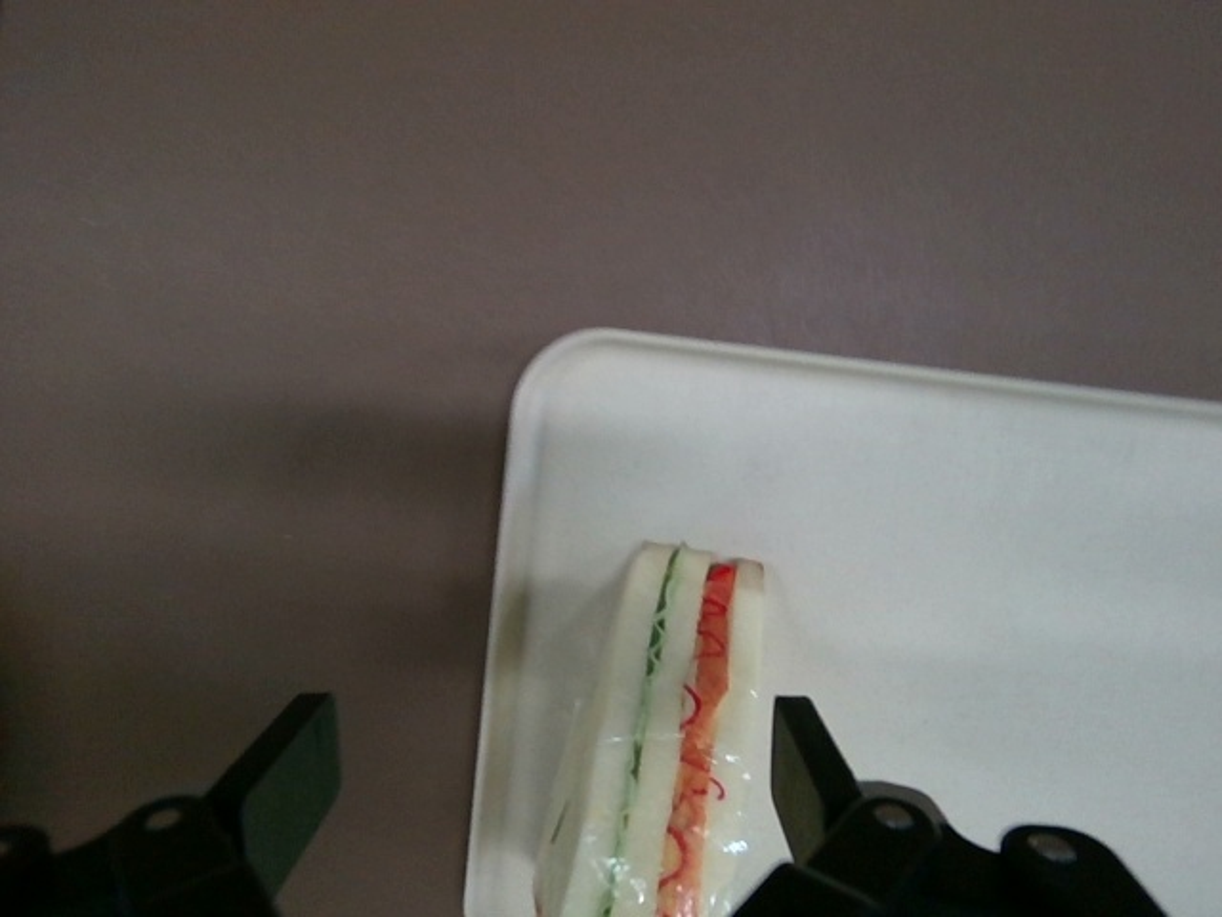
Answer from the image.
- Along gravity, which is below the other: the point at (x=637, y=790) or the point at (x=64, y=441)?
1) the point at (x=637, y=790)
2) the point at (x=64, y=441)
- 2
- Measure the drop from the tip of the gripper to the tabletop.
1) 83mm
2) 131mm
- 2
